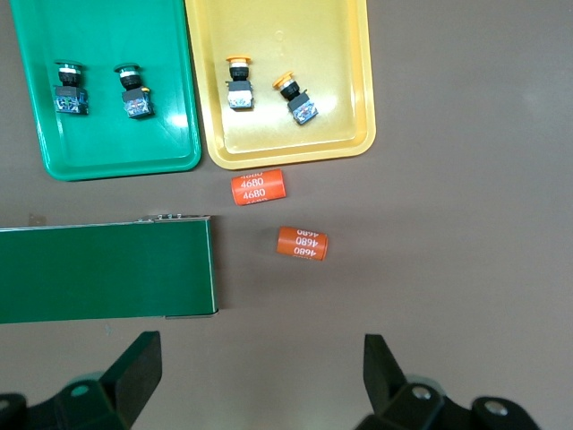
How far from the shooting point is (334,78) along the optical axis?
1.812 ft

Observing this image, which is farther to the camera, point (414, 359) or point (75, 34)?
point (414, 359)

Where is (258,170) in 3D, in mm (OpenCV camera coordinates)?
(-50, -76, 576)

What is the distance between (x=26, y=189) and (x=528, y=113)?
0.84m

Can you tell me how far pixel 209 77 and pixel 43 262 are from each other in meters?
0.38

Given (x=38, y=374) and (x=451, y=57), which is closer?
(x=451, y=57)

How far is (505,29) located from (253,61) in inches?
15.74

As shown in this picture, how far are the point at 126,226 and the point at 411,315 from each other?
50.0 cm

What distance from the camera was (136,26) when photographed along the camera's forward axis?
538mm

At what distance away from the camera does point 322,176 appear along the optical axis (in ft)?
1.90

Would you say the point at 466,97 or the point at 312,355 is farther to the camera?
the point at 312,355

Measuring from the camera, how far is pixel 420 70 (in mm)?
550

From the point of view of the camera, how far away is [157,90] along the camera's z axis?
21.80 inches

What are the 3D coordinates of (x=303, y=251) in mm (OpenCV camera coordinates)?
(25, 57, 563)

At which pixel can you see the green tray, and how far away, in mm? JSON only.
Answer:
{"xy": [108, 148], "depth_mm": 568}

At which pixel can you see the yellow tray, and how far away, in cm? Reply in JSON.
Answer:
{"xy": [286, 144], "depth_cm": 57.1}

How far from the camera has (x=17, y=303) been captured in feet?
1.76

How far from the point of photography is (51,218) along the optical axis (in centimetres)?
58.5

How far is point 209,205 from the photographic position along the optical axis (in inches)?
22.99
